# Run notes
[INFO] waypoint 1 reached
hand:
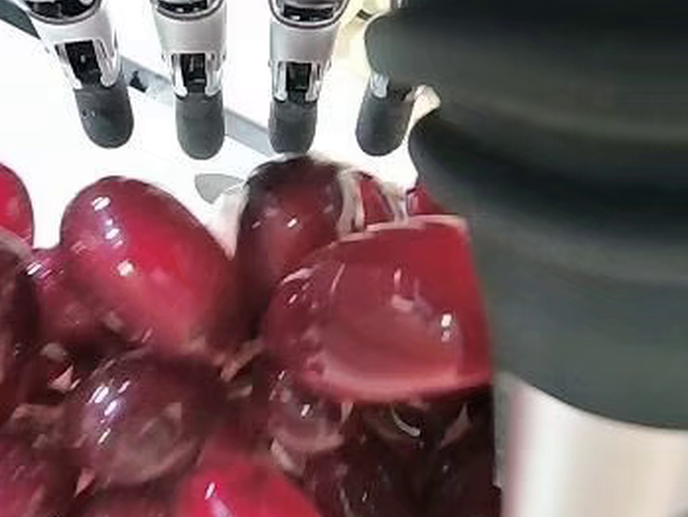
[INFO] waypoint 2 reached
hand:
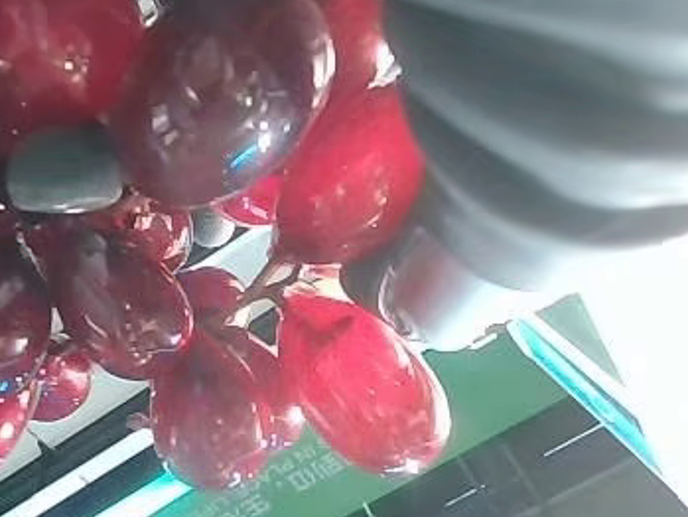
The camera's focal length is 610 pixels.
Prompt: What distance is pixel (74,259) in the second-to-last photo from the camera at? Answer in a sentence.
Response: The depth is 9.2 cm.

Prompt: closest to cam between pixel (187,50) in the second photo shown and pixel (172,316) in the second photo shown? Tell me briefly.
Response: pixel (187,50) in the second photo shown

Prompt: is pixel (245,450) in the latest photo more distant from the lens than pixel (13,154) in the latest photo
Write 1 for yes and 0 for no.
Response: 1

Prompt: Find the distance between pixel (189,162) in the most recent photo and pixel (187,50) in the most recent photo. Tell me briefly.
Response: Straight line: 1.2 cm.

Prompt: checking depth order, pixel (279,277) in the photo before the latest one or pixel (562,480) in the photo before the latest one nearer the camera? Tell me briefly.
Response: Pixel (562,480) in the photo before the latest one.

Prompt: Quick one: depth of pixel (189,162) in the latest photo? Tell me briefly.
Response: 6.8 cm or so.

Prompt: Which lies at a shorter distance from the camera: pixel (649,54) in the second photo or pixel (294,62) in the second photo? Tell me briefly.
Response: Pixel (649,54) in the second photo, I think.

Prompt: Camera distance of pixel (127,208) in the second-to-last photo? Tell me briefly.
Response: Looks like 9.1 cm.

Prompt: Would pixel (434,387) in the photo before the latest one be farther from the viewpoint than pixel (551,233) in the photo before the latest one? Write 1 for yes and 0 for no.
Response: 1

